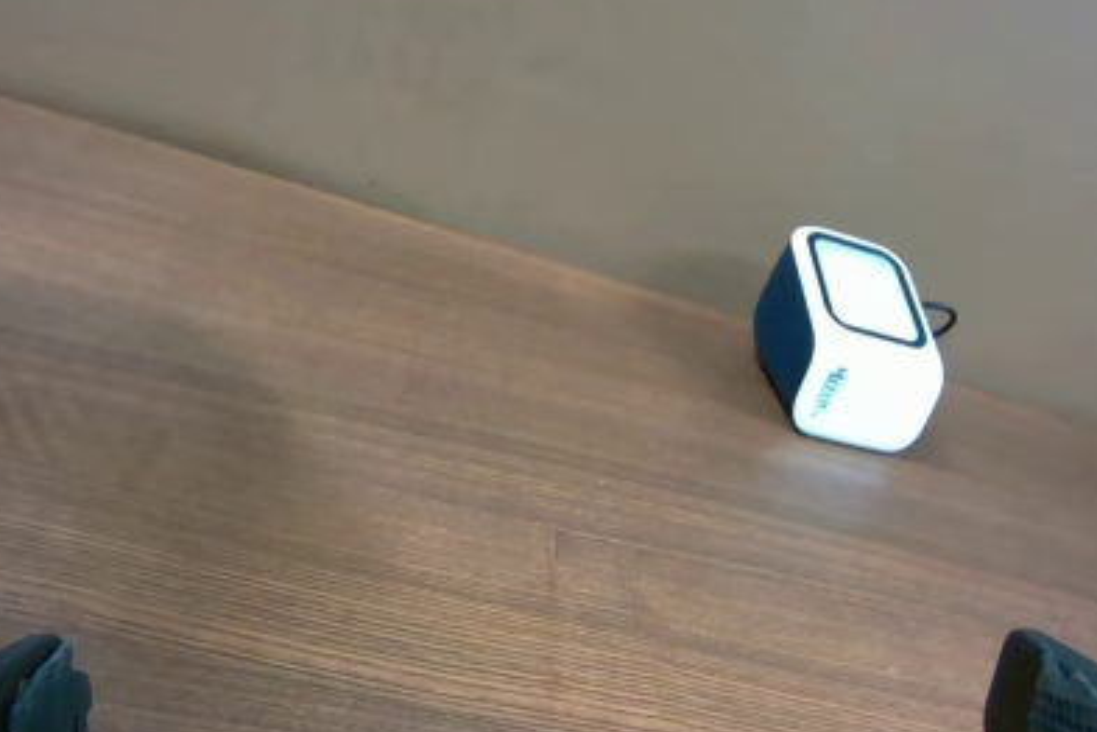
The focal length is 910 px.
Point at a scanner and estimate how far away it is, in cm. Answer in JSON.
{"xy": [849, 339], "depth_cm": 51.6}
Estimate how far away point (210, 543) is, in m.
0.32
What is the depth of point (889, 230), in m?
0.64
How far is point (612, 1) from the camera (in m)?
0.56
